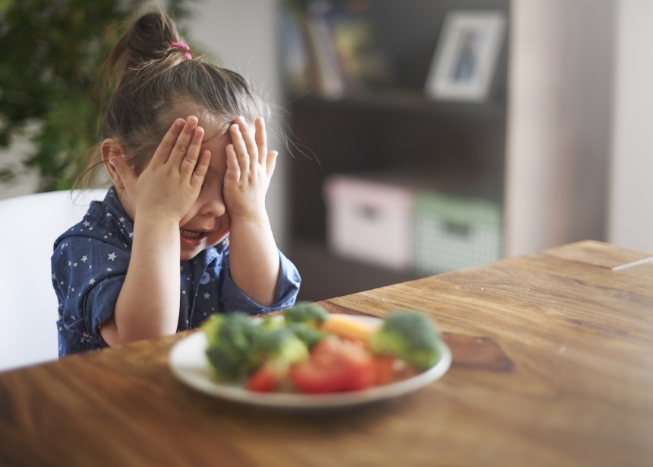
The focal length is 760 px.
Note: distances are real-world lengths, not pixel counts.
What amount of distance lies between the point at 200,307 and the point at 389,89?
1.69m

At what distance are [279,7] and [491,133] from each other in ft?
3.26

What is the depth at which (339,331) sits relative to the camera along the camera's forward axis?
0.64m

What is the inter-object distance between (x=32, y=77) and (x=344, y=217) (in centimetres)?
114

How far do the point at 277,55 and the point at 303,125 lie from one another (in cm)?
32

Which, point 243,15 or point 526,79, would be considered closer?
point 526,79

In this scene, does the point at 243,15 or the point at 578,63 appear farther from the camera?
the point at 243,15

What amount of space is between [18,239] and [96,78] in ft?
2.56

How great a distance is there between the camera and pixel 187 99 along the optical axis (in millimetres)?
1011

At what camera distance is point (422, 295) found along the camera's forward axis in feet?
2.81

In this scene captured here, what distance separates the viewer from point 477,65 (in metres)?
2.22

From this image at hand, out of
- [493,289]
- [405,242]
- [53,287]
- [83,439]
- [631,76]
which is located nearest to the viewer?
[83,439]

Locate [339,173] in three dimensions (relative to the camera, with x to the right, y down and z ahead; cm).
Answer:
(5, -22, 283)

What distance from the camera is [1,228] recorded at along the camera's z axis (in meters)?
1.02

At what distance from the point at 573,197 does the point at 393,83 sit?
0.82 meters

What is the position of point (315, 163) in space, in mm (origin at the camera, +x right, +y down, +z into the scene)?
(-41, -264, 2879)

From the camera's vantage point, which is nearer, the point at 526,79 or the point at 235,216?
the point at 235,216

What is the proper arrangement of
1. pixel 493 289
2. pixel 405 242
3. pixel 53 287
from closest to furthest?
pixel 493 289
pixel 53 287
pixel 405 242

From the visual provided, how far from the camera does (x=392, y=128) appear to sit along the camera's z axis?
2.85 m

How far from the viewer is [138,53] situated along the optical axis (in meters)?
1.19

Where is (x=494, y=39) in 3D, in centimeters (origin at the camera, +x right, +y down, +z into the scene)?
(48, -55, 219)

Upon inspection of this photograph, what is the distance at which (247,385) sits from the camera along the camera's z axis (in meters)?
0.55

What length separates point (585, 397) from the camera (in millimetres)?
576
